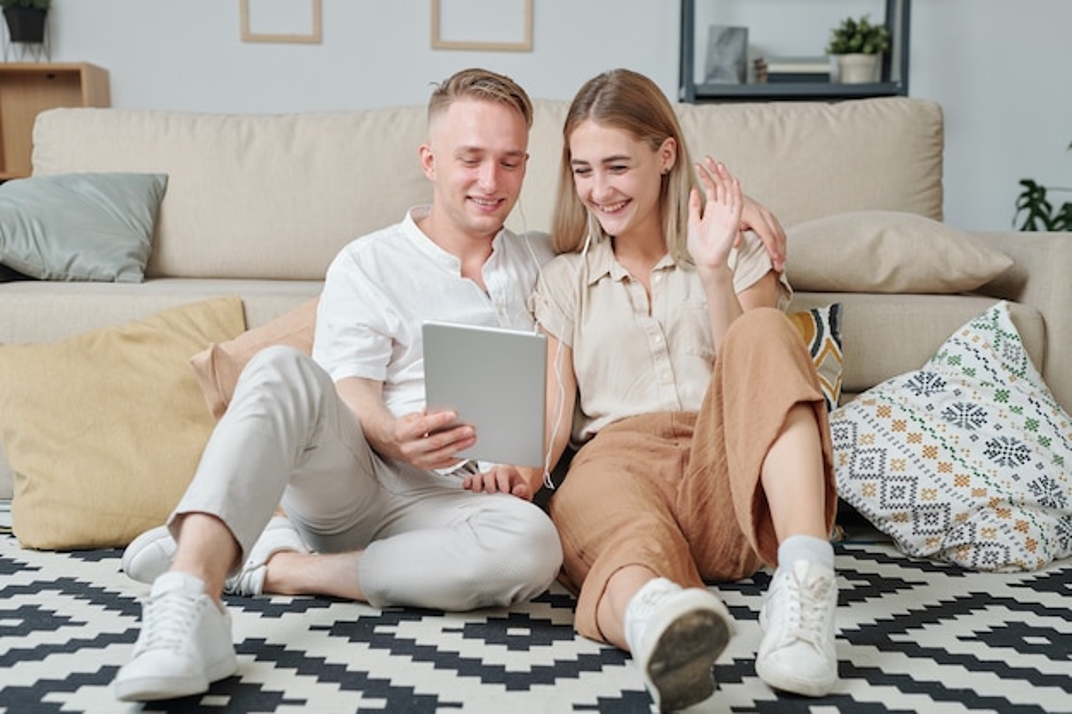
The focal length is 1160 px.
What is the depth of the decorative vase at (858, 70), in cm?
385.4
